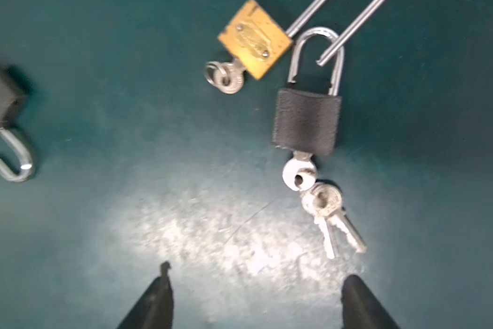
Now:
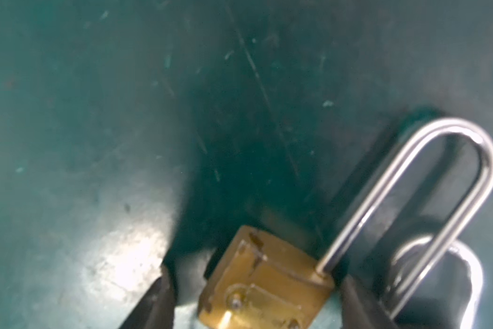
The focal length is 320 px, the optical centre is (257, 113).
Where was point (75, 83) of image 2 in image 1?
out of view
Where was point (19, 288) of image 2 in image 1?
[134, 18]
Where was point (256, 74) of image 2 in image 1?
out of view
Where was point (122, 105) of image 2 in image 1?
out of view
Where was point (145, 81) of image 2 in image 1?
out of view
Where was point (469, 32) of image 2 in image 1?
out of view
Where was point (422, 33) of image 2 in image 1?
out of view
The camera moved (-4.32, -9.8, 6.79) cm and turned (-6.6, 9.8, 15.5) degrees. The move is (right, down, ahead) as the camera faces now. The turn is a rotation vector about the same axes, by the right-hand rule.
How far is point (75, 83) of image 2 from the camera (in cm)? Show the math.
Match in image 1: out of view, so can't triangulate
Depth by eye ~ 8.5 cm
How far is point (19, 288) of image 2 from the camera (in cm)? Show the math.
Match in image 1: (134, 18)
Lens distortion: small, but non-square pixels can throw off triangulation
Depth by eye ~ 9.8 cm
